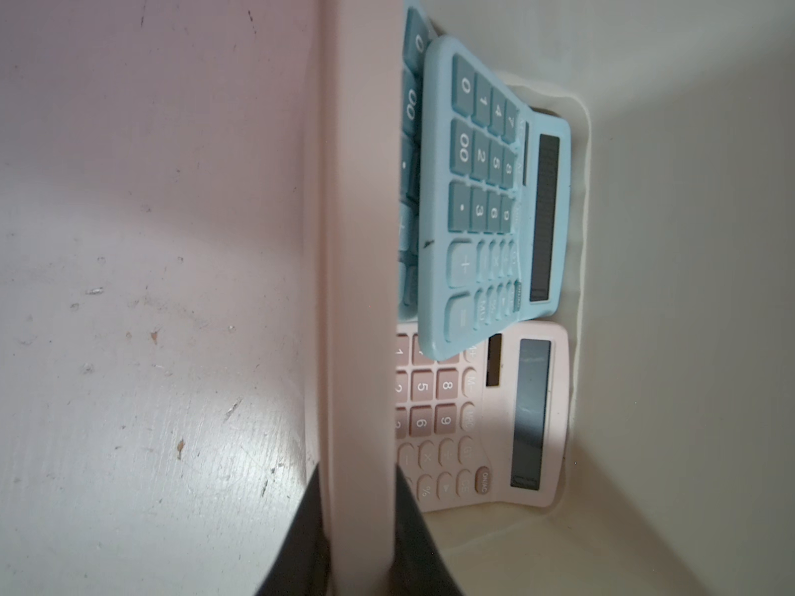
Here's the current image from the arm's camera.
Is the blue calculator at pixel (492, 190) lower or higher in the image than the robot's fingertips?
Higher
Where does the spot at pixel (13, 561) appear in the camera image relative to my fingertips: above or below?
Below
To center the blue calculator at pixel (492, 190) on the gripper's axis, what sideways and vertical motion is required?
0.060 m to the right and 0.059 m up
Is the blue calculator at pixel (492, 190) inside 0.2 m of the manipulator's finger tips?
Yes
